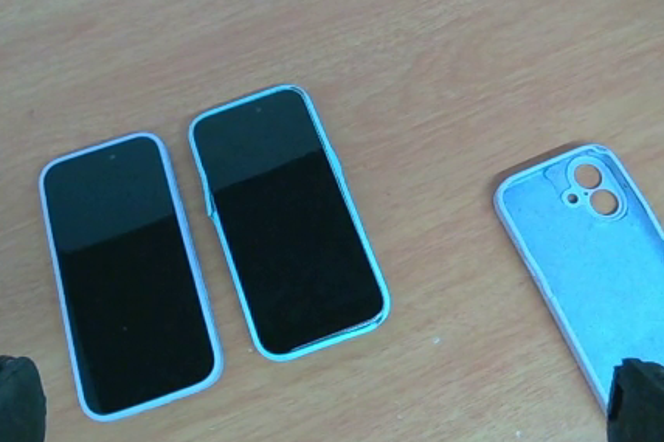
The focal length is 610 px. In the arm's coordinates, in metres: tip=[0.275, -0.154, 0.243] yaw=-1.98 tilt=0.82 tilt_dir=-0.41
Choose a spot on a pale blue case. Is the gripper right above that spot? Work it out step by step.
Pale blue case: pixel (621, 290)
Spot straight below the gripper: (326, 408)
Gap right in the picture ≈ 0.160 m
Gap up in the picture ≈ 0.063 m
Picture right, in the arm's axes = (cos(yaw), sin(yaw)) = (cos(-1.98), sin(-1.98)) = (-0.398, -0.917)
Picture up, in the arm's axes = (-sin(yaw), cos(yaw)) = (0.917, -0.398)
Move = gap right × picture right + gap up × picture up = 0.160 × (-0.398, -0.917) + 0.063 × (0.917, -0.398) = (-0.006, -0.172) m
New position = tip + move = (0.275, -0.154) + (-0.006, -0.172) = (0.269, -0.326) m
Length of the move = √((-0.006)² + (-0.172)²) = 0.172 m
Lined up (within 0.02 m)? 0.172 ≥ 0.02, so no
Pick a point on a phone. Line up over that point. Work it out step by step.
Phone: pixel (145, 349)
Spot straight below the gripper: (326, 408)
Gap right in the picture ≈ -0.096 m
Gap up in the picture ≈ 0.027 m
Picture right, in the arm's axes = (cos(yaw), sin(yaw)) = (cos(-1.98), sin(-1.98)) = (-0.398, -0.917)
Picture up, in the arm's axes = (-sin(yaw), cos(yaw)) = (0.917, -0.398)
Move = gap right × picture right + gap up × picture up = -0.096 × (-0.398, -0.917) + 0.027 × (0.917, -0.398) = (0.063, 0.077) m
New position = tip + move = (0.275, -0.154) + (0.063, 0.077) = (0.338, -0.077) m
Length of the move = √(0.063² + 0.077²) = 0.099 m
Lined up before the move (within 0.02 m)? 0.099 ≥ 0.02, so no
